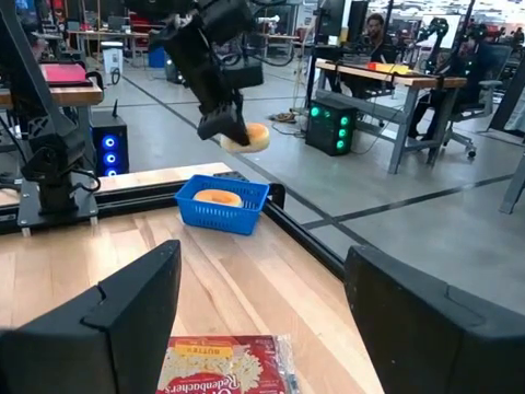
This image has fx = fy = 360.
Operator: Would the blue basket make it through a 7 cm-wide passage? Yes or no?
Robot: no
